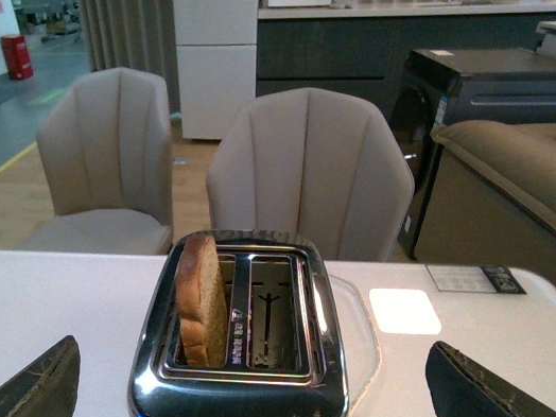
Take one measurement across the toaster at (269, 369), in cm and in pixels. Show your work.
Actual size ~ 15.0 cm
Edges: (132, 369), (345, 369)
Size in pixels = 345 - 132 = 213 px
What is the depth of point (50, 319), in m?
0.633
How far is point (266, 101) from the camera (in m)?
1.027
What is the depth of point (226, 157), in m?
1.029
